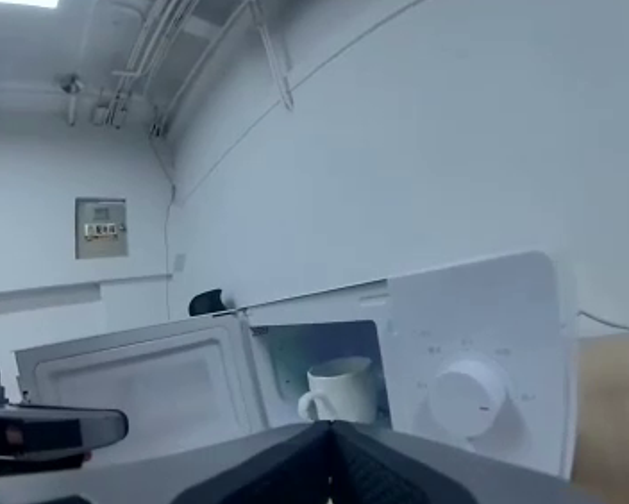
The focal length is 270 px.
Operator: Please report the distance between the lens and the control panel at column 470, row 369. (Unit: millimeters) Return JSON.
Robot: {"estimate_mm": 111}
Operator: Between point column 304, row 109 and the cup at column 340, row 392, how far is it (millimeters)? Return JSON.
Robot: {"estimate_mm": 1402}
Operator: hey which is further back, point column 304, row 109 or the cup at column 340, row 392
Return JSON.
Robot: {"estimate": "point column 304, row 109"}
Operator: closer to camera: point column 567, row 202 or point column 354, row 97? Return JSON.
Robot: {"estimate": "point column 567, row 202"}
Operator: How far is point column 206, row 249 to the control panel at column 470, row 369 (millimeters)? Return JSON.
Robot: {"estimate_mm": 2187}
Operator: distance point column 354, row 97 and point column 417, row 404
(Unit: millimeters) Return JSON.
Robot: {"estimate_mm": 1280}
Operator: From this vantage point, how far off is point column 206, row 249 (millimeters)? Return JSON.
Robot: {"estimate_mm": 2088}
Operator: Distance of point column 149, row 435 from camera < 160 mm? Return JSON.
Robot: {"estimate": false}
